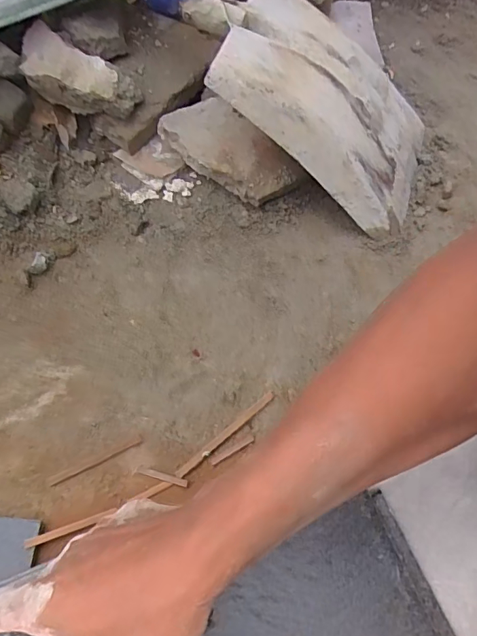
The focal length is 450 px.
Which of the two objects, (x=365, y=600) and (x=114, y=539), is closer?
(x=114, y=539)

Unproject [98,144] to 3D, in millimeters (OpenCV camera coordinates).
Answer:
(-187, -232, 602)

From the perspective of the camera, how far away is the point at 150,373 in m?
0.49

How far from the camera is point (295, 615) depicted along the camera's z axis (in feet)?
1.12

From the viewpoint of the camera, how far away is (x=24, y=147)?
0.58 metres

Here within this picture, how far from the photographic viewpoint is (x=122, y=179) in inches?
22.82

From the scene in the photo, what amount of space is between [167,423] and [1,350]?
203 mm

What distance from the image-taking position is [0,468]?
0.45m

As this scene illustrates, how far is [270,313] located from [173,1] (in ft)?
1.19

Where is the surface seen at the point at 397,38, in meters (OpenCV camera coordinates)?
(0.268, -0.470, 0.757)

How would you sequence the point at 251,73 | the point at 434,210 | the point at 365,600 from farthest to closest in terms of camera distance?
1. the point at 434,210
2. the point at 251,73
3. the point at 365,600

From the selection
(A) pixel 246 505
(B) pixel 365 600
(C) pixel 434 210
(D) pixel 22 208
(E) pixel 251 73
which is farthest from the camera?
(C) pixel 434 210

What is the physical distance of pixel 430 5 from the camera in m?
0.81

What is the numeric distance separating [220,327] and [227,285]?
0.06 meters

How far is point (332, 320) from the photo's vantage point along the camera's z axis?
51.1 centimetres

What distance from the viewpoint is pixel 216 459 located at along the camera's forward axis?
1.487ft

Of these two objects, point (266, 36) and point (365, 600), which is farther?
point (266, 36)

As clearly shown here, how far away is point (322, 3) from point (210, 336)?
56.8 centimetres

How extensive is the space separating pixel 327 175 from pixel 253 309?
0.18m

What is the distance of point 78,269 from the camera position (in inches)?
21.28

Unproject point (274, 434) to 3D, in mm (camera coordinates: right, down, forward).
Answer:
(19, 62, 239)

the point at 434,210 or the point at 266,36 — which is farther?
the point at 434,210

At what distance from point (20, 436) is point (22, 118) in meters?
0.41
